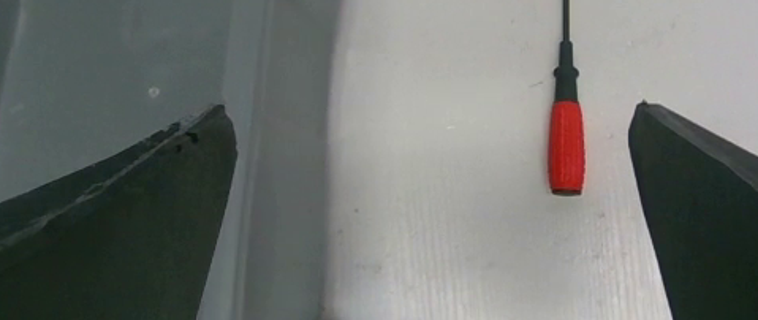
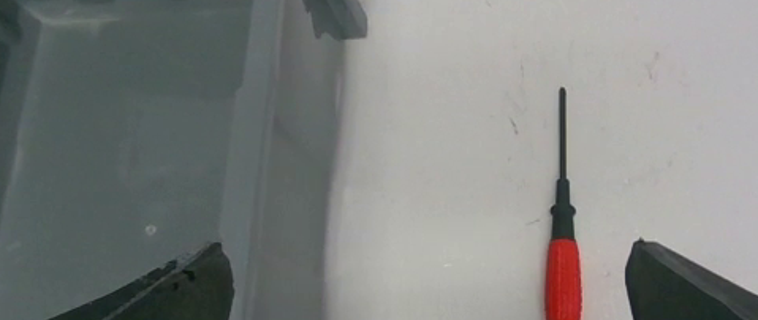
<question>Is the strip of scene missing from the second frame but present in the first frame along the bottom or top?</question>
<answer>Bottom.</answer>
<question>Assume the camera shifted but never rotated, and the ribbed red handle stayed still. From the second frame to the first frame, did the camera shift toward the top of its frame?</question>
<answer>No.</answer>
